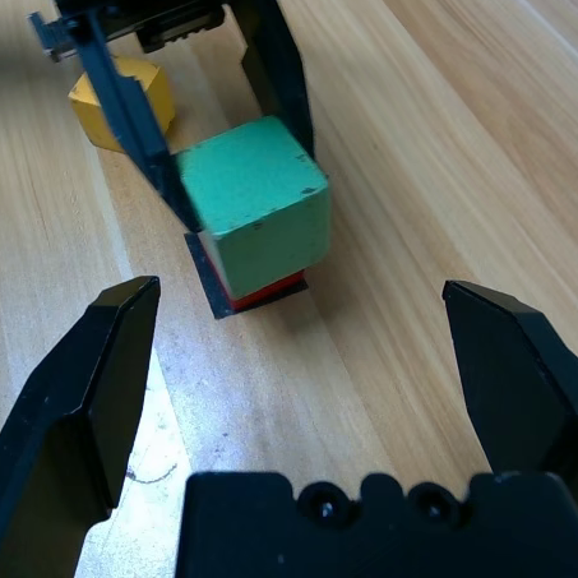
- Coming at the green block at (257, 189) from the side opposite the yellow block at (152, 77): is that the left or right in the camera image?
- right
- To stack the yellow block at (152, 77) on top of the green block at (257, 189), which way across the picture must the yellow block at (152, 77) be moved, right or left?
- right
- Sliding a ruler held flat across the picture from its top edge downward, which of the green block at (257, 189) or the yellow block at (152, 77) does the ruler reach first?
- the yellow block
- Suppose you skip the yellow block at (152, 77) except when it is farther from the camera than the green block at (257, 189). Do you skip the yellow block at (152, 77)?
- no
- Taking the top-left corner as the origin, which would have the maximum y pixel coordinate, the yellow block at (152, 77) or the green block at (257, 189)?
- the green block
